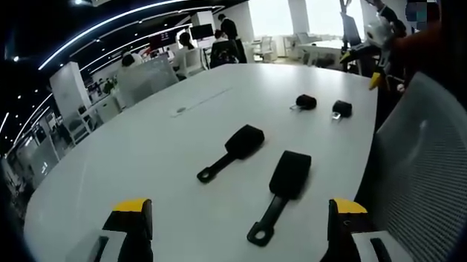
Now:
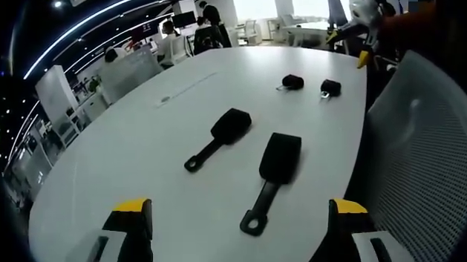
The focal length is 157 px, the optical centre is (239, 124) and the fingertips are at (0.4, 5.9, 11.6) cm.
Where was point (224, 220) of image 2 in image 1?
[232, 230]
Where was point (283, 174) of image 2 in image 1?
[291, 190]
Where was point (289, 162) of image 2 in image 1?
[298, 179]
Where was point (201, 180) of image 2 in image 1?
[212, 192]
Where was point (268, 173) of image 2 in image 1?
[277, 188]
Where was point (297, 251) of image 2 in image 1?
out of view
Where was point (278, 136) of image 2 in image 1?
[289, 154]
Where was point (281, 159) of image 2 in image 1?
[291, 176]
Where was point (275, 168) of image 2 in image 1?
[285, 184]
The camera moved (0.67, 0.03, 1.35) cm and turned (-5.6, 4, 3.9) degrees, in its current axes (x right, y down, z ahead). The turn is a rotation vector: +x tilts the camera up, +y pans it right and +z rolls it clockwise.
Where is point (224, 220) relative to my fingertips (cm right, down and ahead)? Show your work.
Match in image 1: (232, 230)
Lens distortion: too large to triangulate
Depth by eye ≈ 18.3 cm
Right of the camera ≈ -2.0 cm
Down from the camera ≈ 12.9 cm
Offset = (right, down, depth) - fingertips = (-2.0, 12.9, 18.3) - (0.4, 5.9, 11.6) = (-2.4, 7.0, 6.7) cm
Between the fingers? no
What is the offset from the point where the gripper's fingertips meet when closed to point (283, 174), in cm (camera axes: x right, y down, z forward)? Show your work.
Match in image 1: (291, 190)
Lens distortion: small
Without the rotation = (291, 190) rotated by (5.6, -4, -3.9) degrees = (281, 168)
Parallax in y = 168 - 174 = -6 px, too small to triangulate
Depth by eye ≈ 20.2 cm
Right of the camera ≈ 6.0 cm
Down from the camera ≈ 6.9 cm
Offset = (right, down, depth) - fingertips = (6.0, 6.9, 20.2) - (0.4, 5.9, 11.6) = (5.6, 1.0, 8.6) cm
Between the fingers? no
